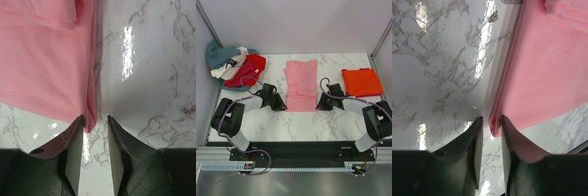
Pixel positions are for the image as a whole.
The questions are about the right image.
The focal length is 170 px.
Let me know the depth of the pink shirt located at (562, 67). [centimetres] Use a full sentence.
Answer: The range from the camera to the pink shirt located at (562, 67) is 17.6 centimeters.
Which is the far one, pixel (478, 86) or pixel (396, 35)? Use a full sentence.
Answer: Comparing how far pixel (478, 86) and pixel (396, 35) are from the camera, the farther is pixel (478, 86).
Along the viewing direction, how far away is pixel (409, 123)? [centimetres] Tell me briefly.
Answer: The camera's distance to pixel (409, 123) comes out to 11.4 centimeters.
how much farther is pixel (428, 135) compared to pixel (441, 44)
[centimetres] Use a full sentence.
Answer: Along the optical axis, pixel (428, 135) is offset behind pixel (441, 44) by 3.1 centimeters.
